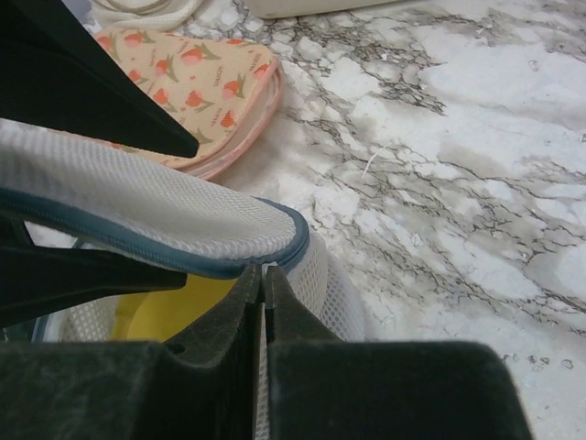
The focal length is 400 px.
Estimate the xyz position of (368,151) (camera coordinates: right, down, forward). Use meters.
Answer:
(0.066, -0.060, 0.351)

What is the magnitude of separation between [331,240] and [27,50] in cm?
25.1

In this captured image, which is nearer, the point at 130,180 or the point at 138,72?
the point at 130,180

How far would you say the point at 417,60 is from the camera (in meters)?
0.374

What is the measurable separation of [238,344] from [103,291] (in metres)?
0.065

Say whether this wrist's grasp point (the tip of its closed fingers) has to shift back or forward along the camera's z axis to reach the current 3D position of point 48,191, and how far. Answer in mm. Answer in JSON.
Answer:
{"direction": "back", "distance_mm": 29}

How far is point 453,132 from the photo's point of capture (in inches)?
13.14

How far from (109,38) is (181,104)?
18.1 centimetres

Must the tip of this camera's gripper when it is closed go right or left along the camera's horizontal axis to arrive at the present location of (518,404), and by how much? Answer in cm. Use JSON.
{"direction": "right", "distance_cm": 2.9}

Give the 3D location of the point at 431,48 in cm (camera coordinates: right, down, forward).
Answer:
(13.0, -16.1, 37.5)

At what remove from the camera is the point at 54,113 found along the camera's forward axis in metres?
0.138

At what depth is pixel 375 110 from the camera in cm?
36.6

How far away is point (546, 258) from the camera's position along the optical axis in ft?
0.899

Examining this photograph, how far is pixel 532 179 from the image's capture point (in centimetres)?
29.9

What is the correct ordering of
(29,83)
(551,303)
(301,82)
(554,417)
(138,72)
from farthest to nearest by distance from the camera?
(138,72)
(301,82)
(551,303)
(554,417)
(29,83)

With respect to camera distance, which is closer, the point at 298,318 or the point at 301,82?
the point at 298,318

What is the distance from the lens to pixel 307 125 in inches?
15.11

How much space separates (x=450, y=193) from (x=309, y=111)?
0.515 feet

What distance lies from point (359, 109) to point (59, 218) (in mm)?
302

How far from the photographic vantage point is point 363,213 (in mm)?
328

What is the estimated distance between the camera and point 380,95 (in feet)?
1.218

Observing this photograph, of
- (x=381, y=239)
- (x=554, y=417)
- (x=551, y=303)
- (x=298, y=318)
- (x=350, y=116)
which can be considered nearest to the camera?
(x=298, y=318)

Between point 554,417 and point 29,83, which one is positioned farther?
point 554,417

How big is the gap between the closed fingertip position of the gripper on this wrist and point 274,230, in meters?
0.024

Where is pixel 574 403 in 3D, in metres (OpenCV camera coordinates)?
(0.168, 0.109, 0.238)

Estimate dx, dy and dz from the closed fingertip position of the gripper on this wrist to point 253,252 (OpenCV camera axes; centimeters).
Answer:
(-0.4, -0.7, 0.2)

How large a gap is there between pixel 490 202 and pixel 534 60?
137mm
